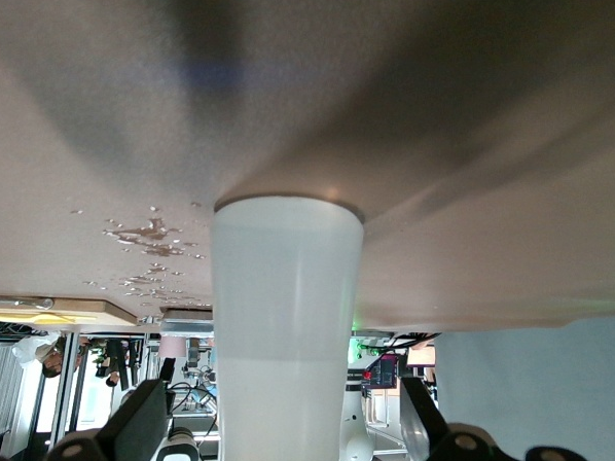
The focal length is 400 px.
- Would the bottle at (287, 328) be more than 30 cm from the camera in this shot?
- no
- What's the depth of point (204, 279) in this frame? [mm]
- roughly 359 mm
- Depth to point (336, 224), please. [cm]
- roughly 16.6 cm
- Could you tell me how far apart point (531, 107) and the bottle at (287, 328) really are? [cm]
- roughly 10.7 cm
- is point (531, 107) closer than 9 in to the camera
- yes
